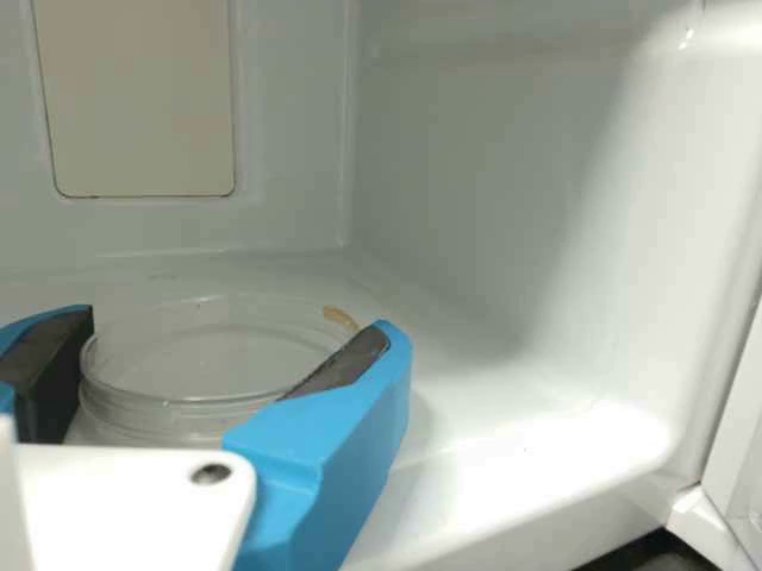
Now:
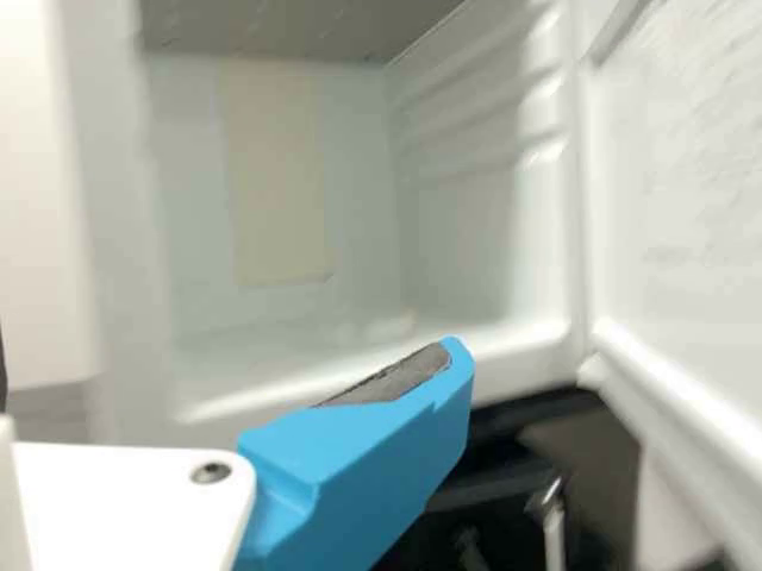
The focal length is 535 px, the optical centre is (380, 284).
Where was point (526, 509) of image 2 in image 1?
out of view
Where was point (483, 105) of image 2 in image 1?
out of view
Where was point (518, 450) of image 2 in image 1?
out of view
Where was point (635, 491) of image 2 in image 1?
out of view
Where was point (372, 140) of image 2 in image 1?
out of view
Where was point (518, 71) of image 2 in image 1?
out of view
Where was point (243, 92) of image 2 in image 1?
out of view
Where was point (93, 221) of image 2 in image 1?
out of view
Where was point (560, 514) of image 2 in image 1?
out of view
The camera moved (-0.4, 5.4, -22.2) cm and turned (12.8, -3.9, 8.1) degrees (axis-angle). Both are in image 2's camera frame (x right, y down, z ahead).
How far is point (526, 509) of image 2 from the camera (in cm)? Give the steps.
Match in image 1: out of view, so can't triangulate
Estimated depth ~ 33.1 cm
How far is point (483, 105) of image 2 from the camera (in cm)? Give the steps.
Match in image 1: out of view, so can't triangulate
Estimated depth ~ 43.5 cm
